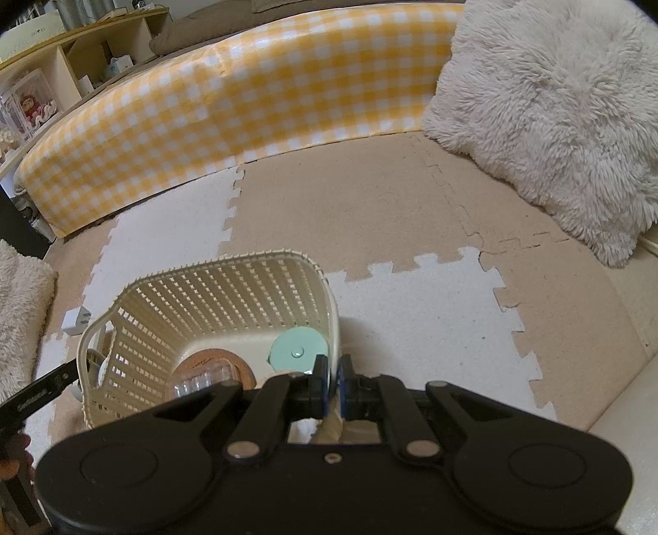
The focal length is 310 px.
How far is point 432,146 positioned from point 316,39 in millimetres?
237

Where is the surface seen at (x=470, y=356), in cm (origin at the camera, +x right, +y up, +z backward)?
(11.2, -5.9, -23.3)

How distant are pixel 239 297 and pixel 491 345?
21.4 cm

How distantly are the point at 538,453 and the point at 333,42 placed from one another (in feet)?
1.51

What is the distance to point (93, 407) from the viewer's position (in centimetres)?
16.2

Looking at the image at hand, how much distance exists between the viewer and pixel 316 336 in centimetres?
24.9

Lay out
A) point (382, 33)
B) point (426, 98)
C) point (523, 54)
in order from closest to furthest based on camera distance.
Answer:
point (523, 54) → point (382, 33) → point (426, 98)

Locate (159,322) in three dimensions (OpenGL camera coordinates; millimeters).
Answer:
(-166, -34, -253)

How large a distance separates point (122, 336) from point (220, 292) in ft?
0.33

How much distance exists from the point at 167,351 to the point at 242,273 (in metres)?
0.13

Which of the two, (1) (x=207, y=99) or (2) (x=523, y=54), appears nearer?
(2) (x=523, y=54)

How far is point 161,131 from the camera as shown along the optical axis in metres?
0.39

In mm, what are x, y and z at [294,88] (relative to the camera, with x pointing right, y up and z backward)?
(-62, 290, -382)

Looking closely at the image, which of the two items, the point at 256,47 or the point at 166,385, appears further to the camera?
the point at 256,47

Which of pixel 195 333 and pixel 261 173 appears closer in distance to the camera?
pixel 195 333

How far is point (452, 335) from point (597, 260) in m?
0.21

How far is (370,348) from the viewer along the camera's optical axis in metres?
0.26

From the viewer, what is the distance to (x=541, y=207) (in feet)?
1.02

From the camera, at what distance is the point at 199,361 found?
26.1 cm

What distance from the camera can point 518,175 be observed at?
0.30 meters

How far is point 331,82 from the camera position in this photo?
38.2 centimetres

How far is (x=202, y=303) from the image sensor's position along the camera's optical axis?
247 millimetres

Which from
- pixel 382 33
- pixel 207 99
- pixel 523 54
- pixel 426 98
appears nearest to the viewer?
pixel 523 54
